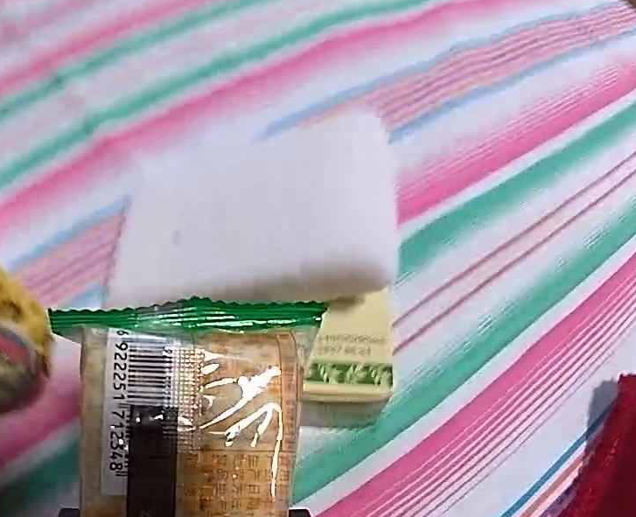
- Tell me which of the green-edged biscuit packet seen at (184, 513) and pixel (583, 430) sits nearer to the lens.
- The green-edged biscuit packet seen at (184, 513).
- From the green-edged biscuit packet seen at (184, 513), how far is pixel (337, 289)?
- 8.2cm.
- Determine whether pixel (242, 314) or pixel (337, 289) is closer to the camera.
- Pixel (242, 314).
- Quick check: how far is the green-printed box seen at (346, 371) from pixel (414, 357)?
- 4.1cm.
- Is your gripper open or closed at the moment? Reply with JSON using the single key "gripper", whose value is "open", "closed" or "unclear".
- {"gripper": "unclear"}
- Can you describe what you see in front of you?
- I see a clear packet with a green crimped edge and a barcode, in front of a white block-like object and a pale yellow box with green printing. They are on a cloth with pink, green, blue and white stripes. Something yellowish is partly visible at the left edge, and something red is in the lower right corner.
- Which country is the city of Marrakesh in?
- Morocco.
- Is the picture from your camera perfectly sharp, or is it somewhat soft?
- Somewhat soft and blurry.
